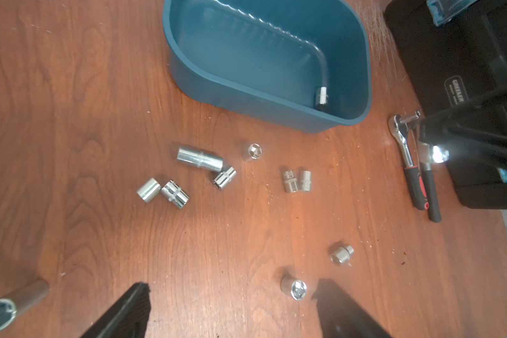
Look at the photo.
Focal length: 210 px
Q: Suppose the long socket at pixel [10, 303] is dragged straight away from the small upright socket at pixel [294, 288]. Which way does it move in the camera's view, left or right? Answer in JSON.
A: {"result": "left"}
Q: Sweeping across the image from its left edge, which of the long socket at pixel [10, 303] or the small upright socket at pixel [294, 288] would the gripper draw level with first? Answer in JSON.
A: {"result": "the long socket"}
